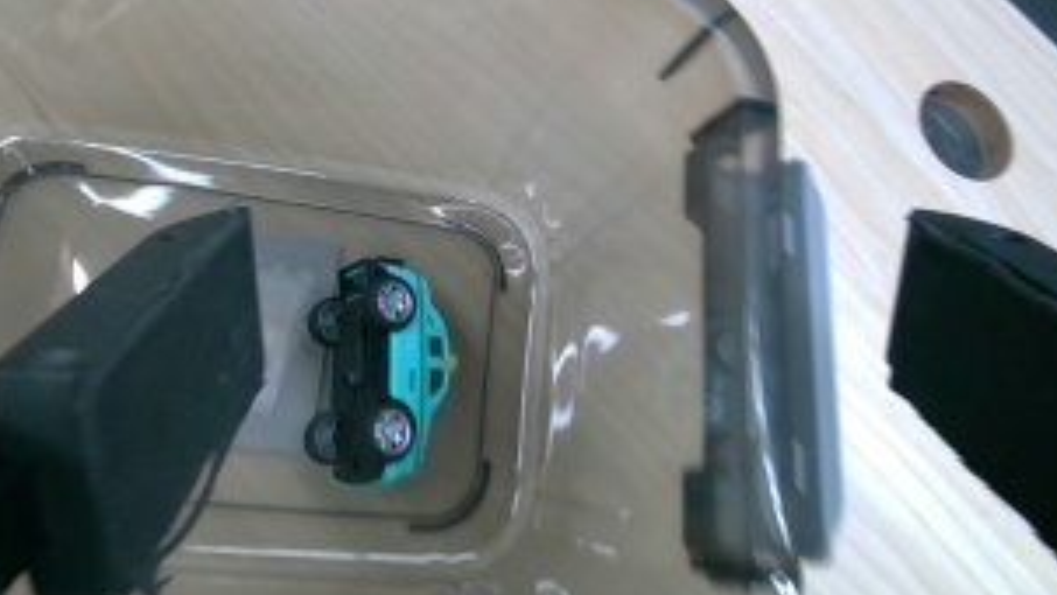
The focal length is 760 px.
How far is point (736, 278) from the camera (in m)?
0.168
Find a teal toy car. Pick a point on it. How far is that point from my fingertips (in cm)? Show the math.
Where the fingertips would meet: pixel (565, 250), depth ≈ 11.2 cm
Teal toy car: pixel (376, 323), depth ≈ 21.8 cm
Ahead = object depth - fingertip depth = 21.8 - 11.2 = 10.6 cm
Right of the fingertips ≈ -4.6 cm
Down from the fingertips ≈ 2.9 cm
Distance = sqrt(ahead^2 + right^2 + down^2) = sqrt(10.6^2 + (-4.6)^2 + 2.9^2) = 11.9 cm
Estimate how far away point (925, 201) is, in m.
0.329
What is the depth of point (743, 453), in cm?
15.8
